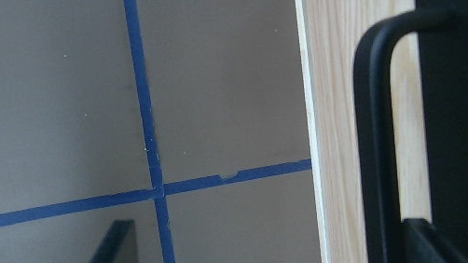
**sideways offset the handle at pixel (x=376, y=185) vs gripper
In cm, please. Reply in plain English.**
Measured left/right from the fingertips, the handle at pixel (x=376, y=185) sits 3.5 cm right.

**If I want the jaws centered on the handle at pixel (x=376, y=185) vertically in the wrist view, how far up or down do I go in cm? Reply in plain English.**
On the wrist cam picture, the handle at pixel (x=376, y=185) is away from where the fingers aim, vertically, by 2.2 cm up.

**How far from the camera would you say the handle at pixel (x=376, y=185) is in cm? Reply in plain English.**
The handle at pixel (x=376, y=185) lies at roughly 14.2 cm from the camera.

